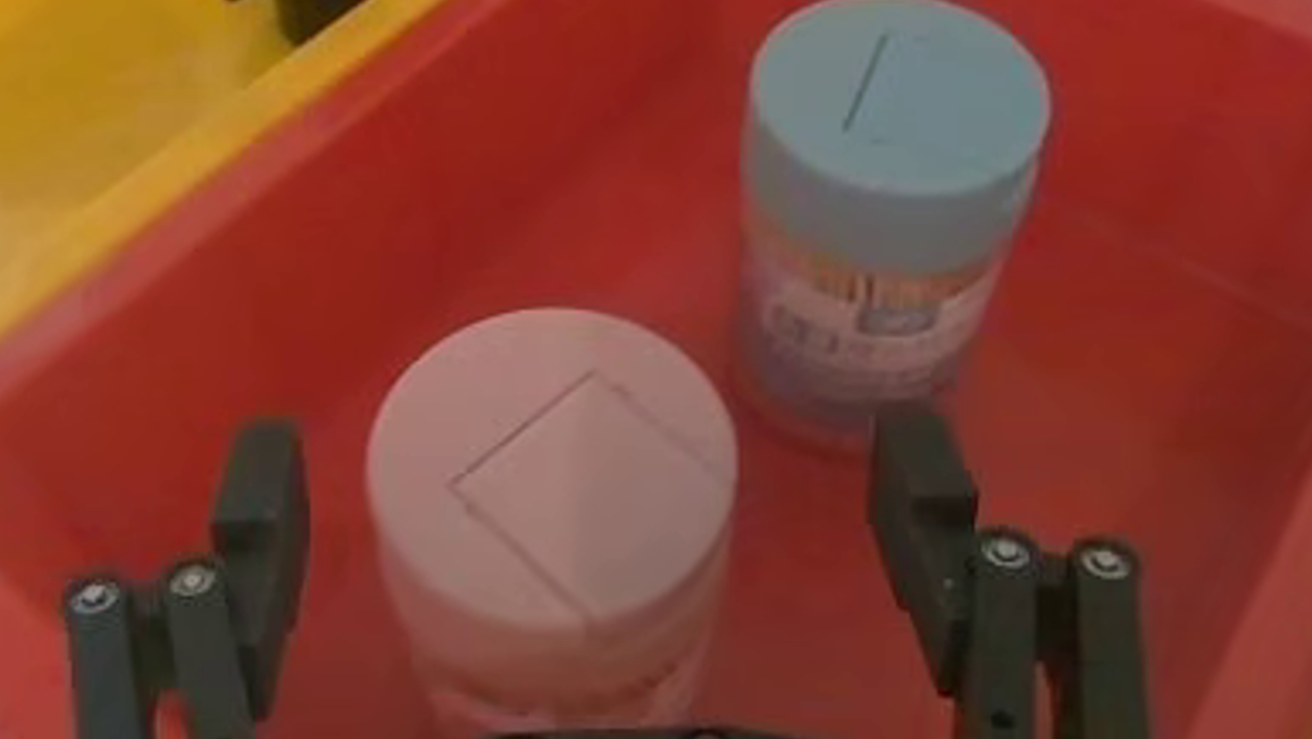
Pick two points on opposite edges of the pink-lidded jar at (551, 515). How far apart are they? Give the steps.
Physical size ≈ 4.6 cm
Edge pixels: (373, 515), (734, 515)
Size in pixels = 734 − 373 = 361 px
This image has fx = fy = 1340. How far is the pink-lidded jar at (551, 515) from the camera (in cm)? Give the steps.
Depth = focal length × physical size ÷ size in pixels = 1340 × 4.6 ÷ 361 = 17.1 cm
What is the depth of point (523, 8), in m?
0.27
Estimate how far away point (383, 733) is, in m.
0.24
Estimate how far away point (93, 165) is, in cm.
33.6
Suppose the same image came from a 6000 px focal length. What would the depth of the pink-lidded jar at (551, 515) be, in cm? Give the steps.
Depth = focal length × physical size ÷ size in pixels = 6000 × 4.6 ÷ 361 = 76.5 cm
